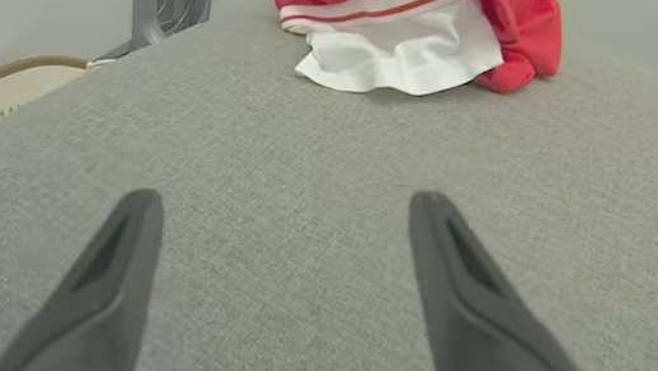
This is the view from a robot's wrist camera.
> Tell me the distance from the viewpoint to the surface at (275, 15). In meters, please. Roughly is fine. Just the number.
0.43
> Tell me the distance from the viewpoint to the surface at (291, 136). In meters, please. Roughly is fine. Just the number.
0.30
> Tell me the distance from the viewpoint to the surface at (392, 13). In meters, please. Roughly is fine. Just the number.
0.35
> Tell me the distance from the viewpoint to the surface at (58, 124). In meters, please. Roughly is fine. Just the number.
0.28
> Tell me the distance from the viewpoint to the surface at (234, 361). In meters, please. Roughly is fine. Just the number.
0.21
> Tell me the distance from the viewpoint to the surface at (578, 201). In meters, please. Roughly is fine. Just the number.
0.31
